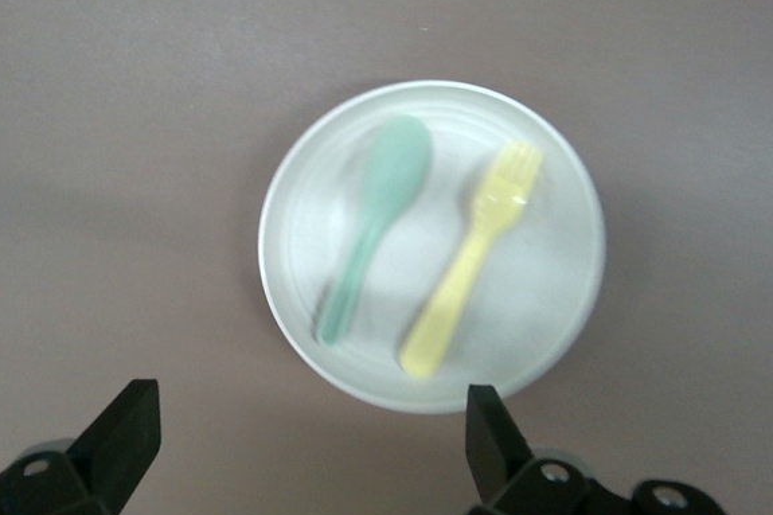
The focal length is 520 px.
If this photo were printed and then turned round through a full circle, which side would the plate at pixel <529, 305> be on, right or left?
A. right
B. left
Answer:
A
Which border of the image, left or right, is farther from the plate at pixel <529, 305>?
A. right
B. left
Answer:
B
